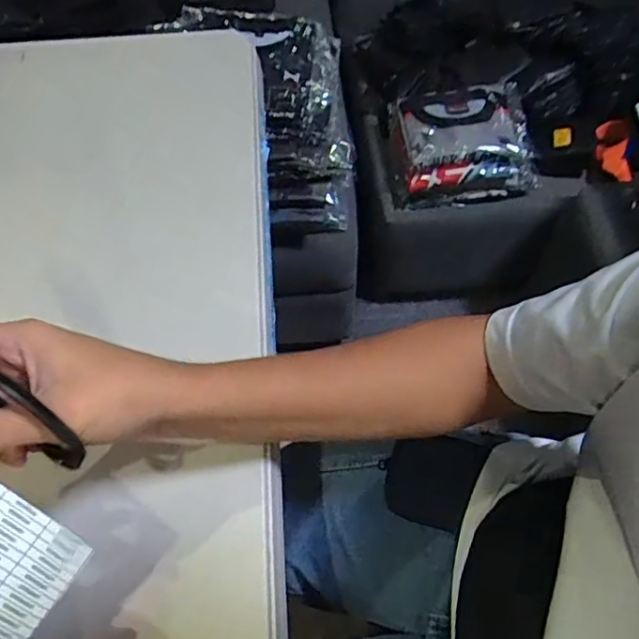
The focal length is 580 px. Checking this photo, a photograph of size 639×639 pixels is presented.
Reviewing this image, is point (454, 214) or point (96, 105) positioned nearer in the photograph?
point (96, 105)

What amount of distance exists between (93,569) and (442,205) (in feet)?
3.040

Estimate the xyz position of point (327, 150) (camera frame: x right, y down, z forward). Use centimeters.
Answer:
(1.1, -25.2, 87.9)

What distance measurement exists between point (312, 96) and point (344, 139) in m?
0.079

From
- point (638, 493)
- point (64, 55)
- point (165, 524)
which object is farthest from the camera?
point (64, 55)

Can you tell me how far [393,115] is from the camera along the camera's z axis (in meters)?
1.160

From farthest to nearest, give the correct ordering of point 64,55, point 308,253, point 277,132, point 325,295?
point 325,295, point 308,253, point 277,132, point 64,55

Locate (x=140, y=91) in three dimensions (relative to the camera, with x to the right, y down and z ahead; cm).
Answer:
(-18.1, -23.1, 59.9)

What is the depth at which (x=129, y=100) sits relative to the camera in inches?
23.47

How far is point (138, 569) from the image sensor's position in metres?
0.401

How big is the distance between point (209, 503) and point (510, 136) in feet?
3.082

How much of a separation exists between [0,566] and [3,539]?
1.3 centimetres

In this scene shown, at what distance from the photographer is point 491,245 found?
1.185m

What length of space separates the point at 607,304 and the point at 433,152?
2.493 feet

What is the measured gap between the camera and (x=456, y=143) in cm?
106.9

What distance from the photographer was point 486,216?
115.7 centimetres

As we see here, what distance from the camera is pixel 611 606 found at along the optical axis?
372mm

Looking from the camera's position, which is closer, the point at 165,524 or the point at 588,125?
the point at 165,524

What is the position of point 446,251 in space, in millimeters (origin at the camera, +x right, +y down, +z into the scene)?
(257, -136, 1185)

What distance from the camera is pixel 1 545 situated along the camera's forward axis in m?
0.301

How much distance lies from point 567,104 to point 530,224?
0.259 metres

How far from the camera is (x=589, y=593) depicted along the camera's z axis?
1.262 feet

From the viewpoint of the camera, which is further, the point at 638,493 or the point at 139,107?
the point at 139,107
